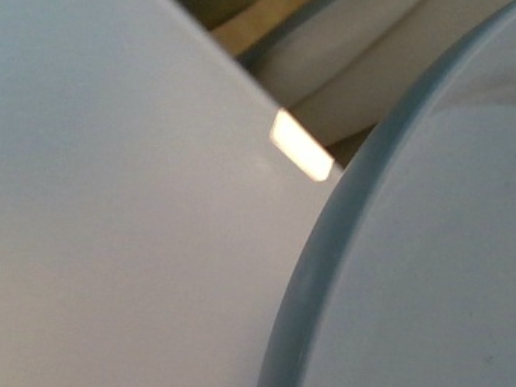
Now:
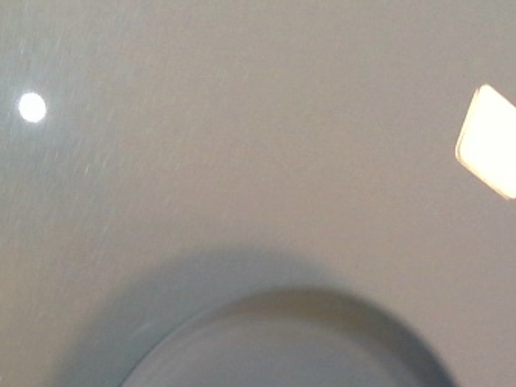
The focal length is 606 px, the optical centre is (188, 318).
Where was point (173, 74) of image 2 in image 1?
out of view
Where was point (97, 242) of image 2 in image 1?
out of view
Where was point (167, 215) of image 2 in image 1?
out of view
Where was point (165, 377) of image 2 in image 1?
out of view
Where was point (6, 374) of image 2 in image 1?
out of view
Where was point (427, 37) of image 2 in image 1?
out of view
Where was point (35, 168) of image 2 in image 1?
out of view
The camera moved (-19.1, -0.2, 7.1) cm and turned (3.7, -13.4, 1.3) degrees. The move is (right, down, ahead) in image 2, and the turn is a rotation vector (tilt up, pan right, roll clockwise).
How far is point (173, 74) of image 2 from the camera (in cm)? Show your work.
Match in image 1: out of view, so can't triangulate
Estimated depth ~ 27.2 cm
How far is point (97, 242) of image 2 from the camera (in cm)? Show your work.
Match in image 1: out of view, so can't triangulate
Estimated depth ~ 24.3 cm
